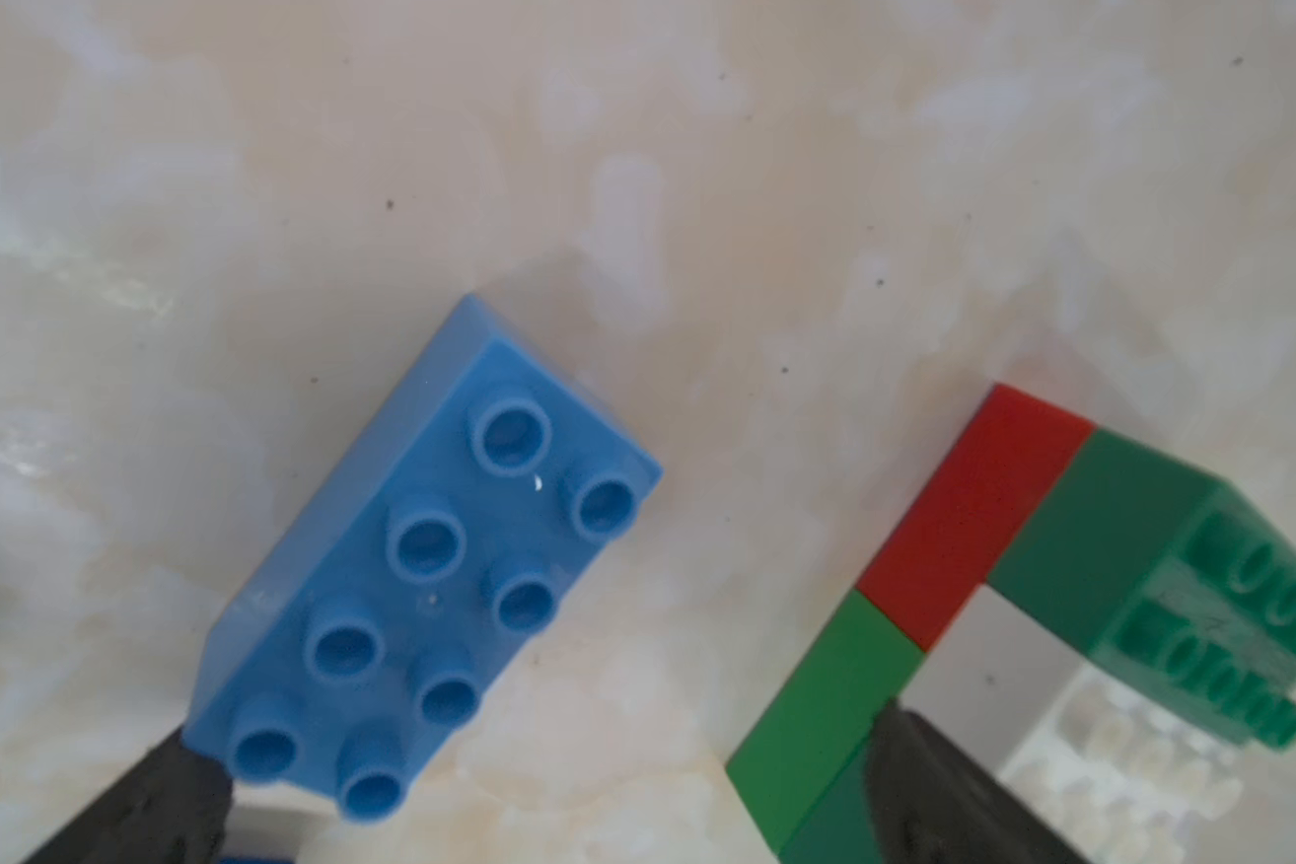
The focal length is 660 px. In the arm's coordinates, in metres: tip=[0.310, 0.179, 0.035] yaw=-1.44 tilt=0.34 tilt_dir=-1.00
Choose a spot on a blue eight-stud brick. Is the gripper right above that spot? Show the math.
Blue eight-stud brick: at (426, 574)
Going straight down, the gripper lands at: (515, 647)
Error right in the image ≈ -0.017 m
Error up in the image ≈ 0.033 m
Image right, in the arm's axes = (cos(yaw), sin(yaw)) = (cos(-1.44), sin(-1.44)) = (0.130, -0.991)
Image up, in the arm's axes = (-sin(yaw), cos(yaw)) = (0.991, 0.130)
Move = error right × image right + error up × image up = -0.017 × (0.130, -0.991) + 0.033 × (0.991, 0.130) = (0.030, 0.021) m
Goal = tip + move = (0.310, 0.179) + (0.030, 0.021) = (0.340, 0.200) m
Distance to move = √(0.030² + 0.021²) = 0.037 m
Lined up (within 0.02 m)? 0.037 ≥ 0.02, so no
